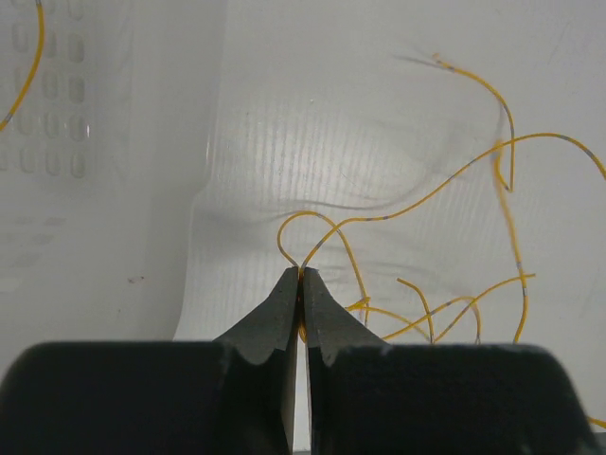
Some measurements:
distance from camera to the surface at (221, 29)? -> 0.166 m
Work out how far the surface at (228, 54) is from the camera's viewpoint. -> 0.169 m
How far away from the viewer does the surface at (384, 227) sit? -> 0.212 m
i need the depth for the surface at (457, 281) -> 0.235 m
Find the depth of the surface at (431, 341). -> 0.243 m
